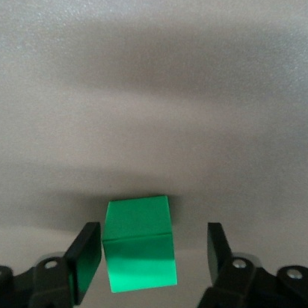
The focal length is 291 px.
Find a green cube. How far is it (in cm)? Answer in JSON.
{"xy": [138, 243], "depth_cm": 13.5}
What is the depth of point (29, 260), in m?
0.174
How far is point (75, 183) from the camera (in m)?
0.159
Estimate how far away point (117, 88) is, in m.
0.144
